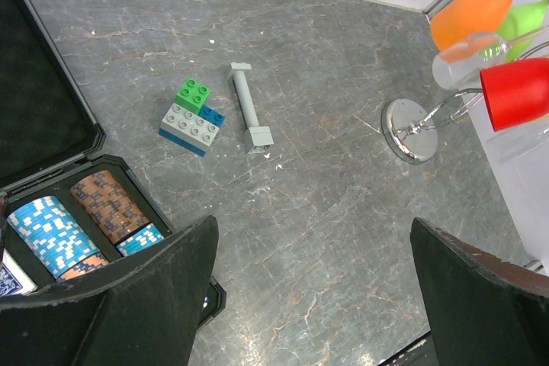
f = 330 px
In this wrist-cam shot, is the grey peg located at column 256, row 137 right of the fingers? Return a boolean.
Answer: False
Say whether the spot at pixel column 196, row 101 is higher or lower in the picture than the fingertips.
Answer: Higher.
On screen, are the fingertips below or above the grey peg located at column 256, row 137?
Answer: Below.
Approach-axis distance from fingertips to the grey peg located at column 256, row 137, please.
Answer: 27 cm.
